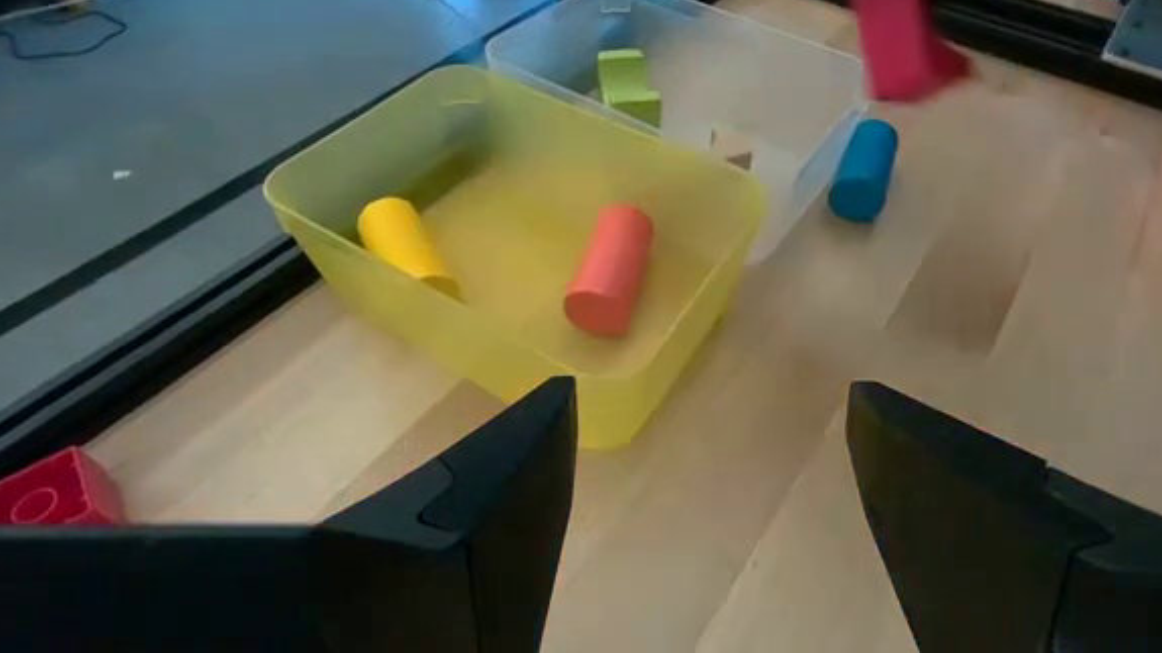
| farther object (the yellow cylinder | the yellow bin) | the yellow bin |
| the blue block at 861,180 measured width | 2.8 cm |
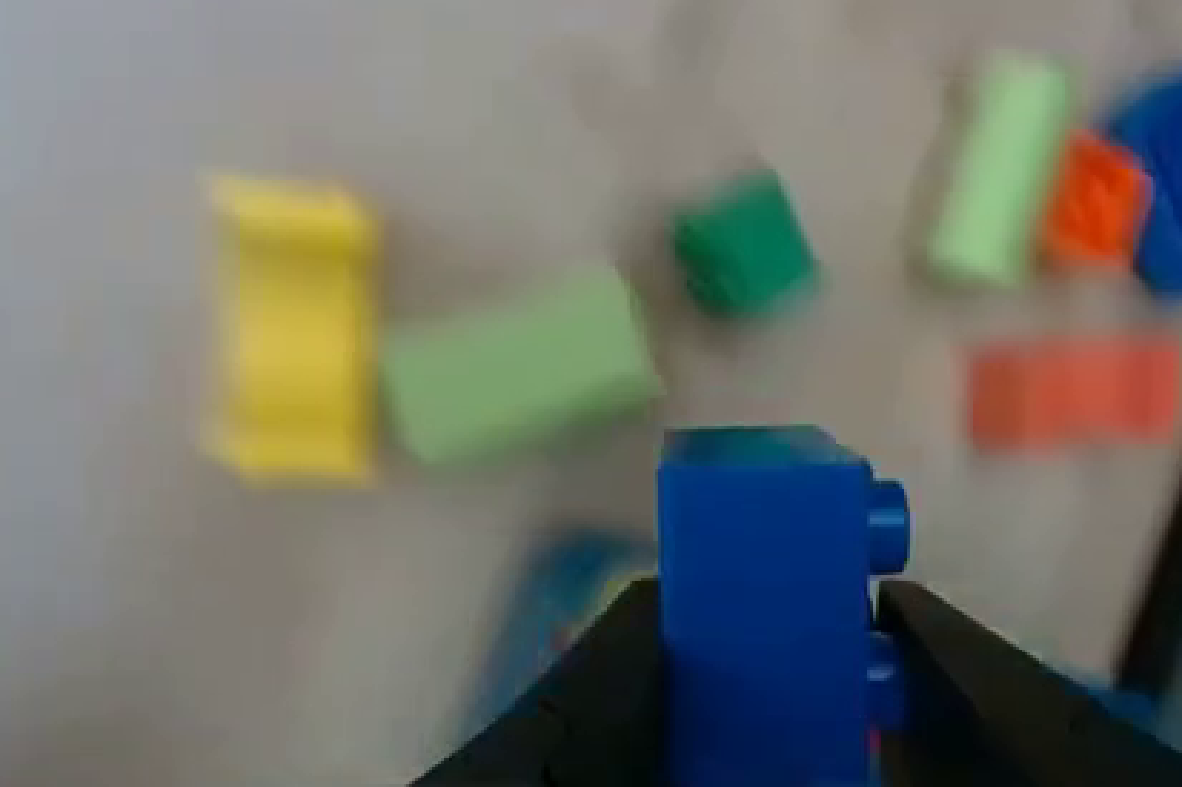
| the small green plastic brick at 739,238 measured width | 3.3 cm |
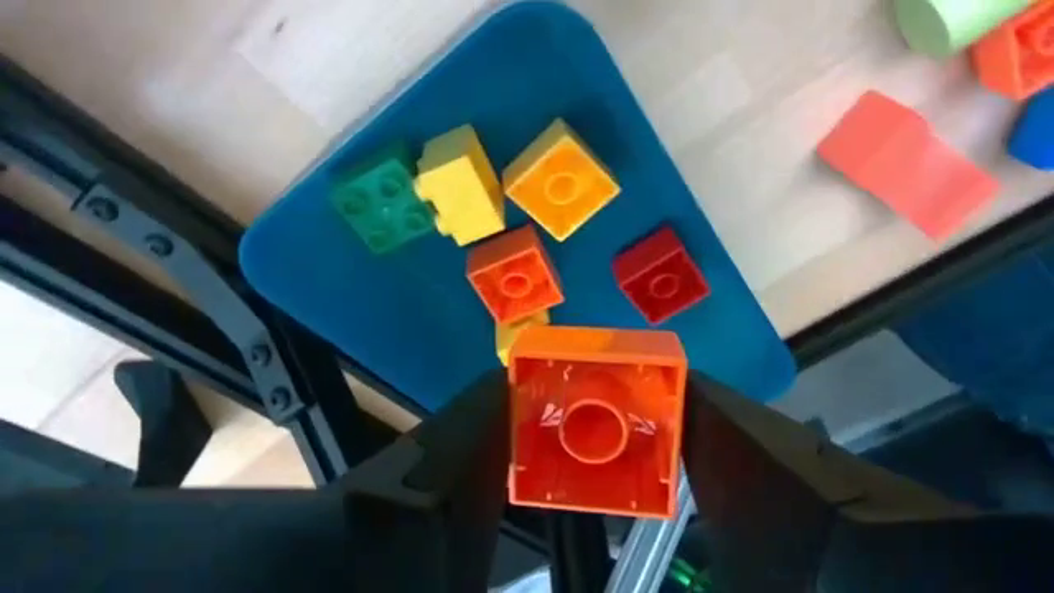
| the red block at 664,287 measured width | 3.1 cm |
